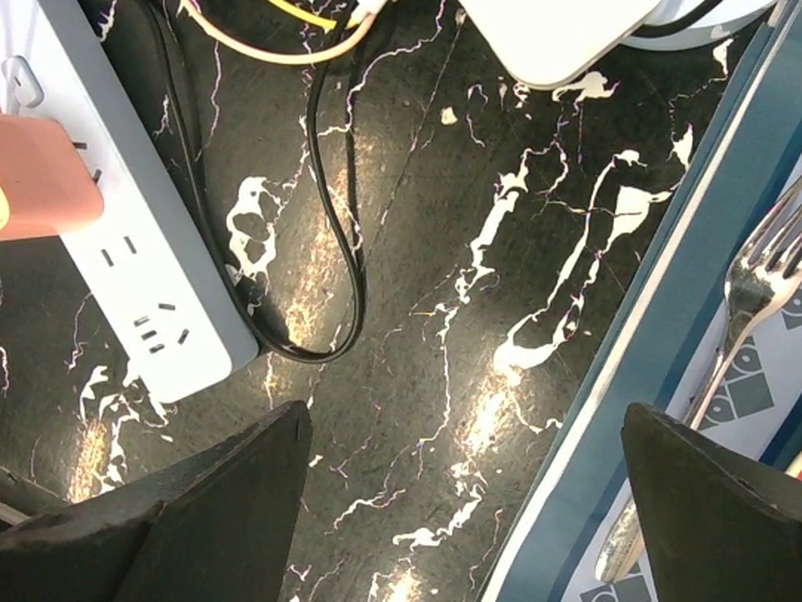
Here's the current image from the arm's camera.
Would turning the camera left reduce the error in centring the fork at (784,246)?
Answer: no
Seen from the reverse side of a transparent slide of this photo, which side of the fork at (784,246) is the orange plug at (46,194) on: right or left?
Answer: right
